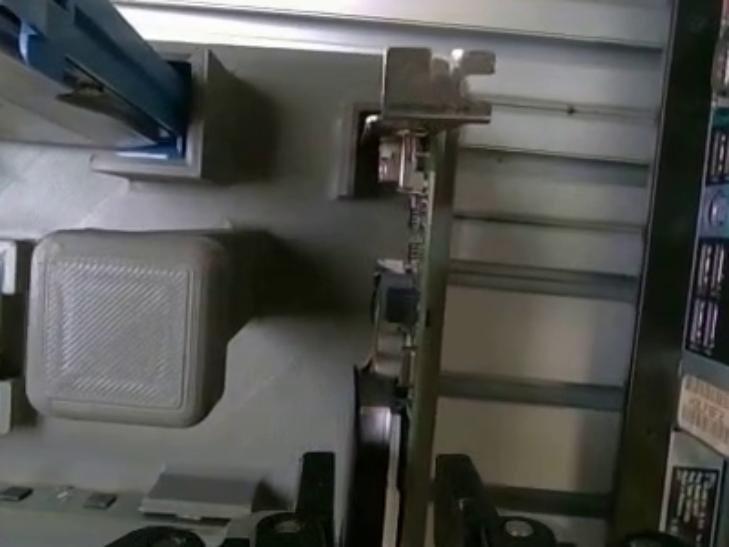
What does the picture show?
A robot gripper's dark fingers are around a thin upright circuit board with a metal bracket, near a grey surface with a rounded grey block and a blue object in a grey holder.
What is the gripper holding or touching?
Possibly a circuit board between its fingers; contact isn't clear.
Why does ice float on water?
Ice floats because it is less dense than liquid water.
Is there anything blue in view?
Yes, there is a blue object at the top left.
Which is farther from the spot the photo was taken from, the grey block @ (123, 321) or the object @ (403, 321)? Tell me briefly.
Looks like the object @ (403, 321).
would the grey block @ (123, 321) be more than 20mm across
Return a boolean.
true
